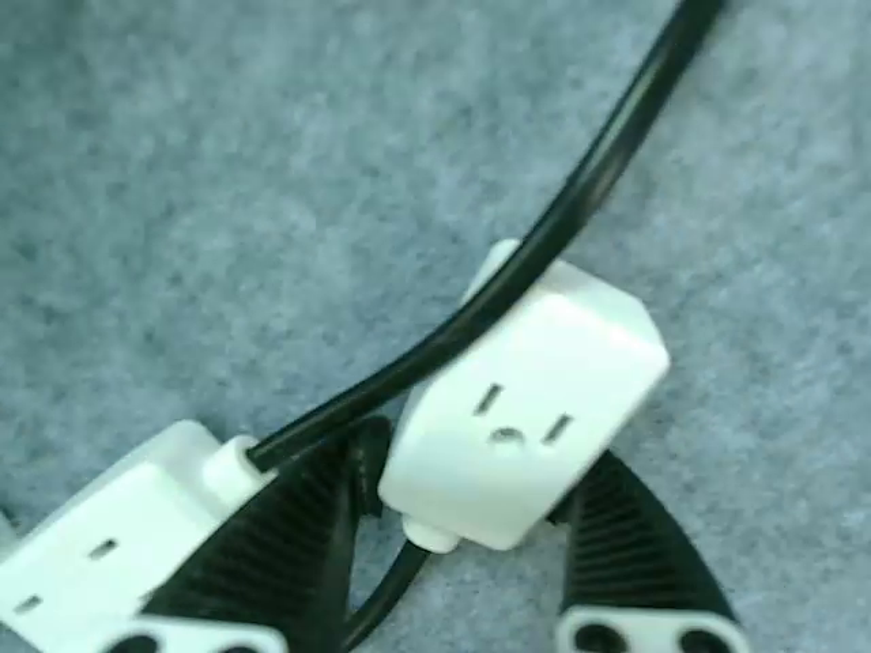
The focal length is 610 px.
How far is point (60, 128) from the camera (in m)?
0.125
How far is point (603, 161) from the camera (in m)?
0.089
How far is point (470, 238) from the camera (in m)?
0.126
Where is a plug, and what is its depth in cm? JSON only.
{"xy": [504, 429], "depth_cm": 11.2}
